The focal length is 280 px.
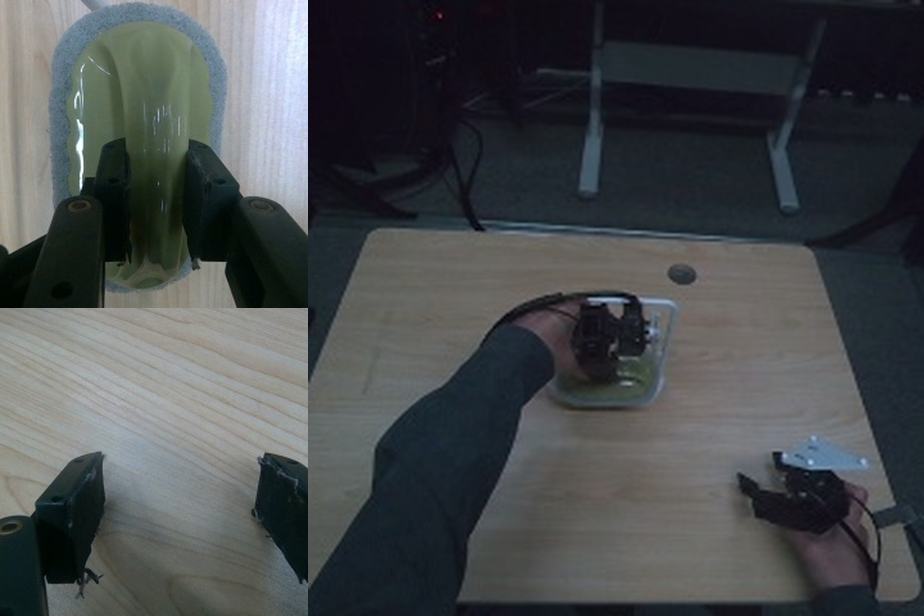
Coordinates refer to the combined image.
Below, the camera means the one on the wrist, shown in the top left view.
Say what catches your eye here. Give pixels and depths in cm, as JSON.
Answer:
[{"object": "scrubbing sponge", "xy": [139, 97], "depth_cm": 9.3}]

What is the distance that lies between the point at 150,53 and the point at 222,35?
0.108 m

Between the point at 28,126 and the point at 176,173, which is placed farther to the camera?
the point at 28,126

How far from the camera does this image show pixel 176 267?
0.101 m

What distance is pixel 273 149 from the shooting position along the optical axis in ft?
0.617

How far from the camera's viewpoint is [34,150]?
209 millimetres

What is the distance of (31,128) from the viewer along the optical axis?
20.7 centimetres

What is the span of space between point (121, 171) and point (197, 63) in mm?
55

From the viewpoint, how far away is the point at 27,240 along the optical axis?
222 mm

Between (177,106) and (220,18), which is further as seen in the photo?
(220,18)

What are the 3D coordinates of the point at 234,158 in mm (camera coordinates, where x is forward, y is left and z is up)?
(192, -53, -3)

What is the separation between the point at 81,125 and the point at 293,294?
0.089m

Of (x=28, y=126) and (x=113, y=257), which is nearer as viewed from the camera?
(x=113, y=257)

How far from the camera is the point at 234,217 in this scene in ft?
0.254

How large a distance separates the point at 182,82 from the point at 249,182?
0.119m

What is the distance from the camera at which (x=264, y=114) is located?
0.609ft

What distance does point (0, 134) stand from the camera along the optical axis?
0.691ft

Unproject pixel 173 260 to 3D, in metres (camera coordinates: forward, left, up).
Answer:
(0.100, -0.007, -0.038)
